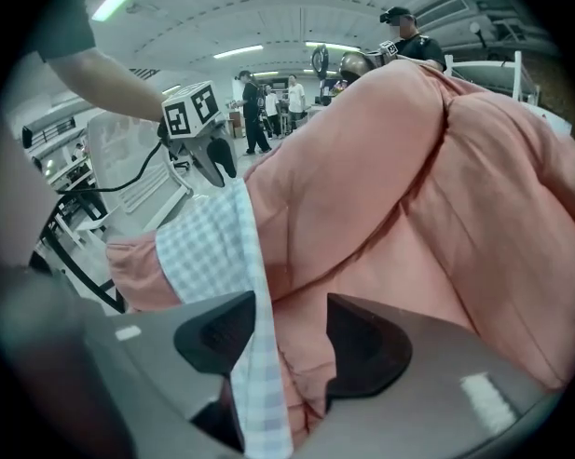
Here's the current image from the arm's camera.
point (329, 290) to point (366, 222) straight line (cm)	11
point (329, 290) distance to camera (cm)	19
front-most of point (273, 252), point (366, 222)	point (366, 222)
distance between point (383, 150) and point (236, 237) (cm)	20
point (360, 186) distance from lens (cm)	14
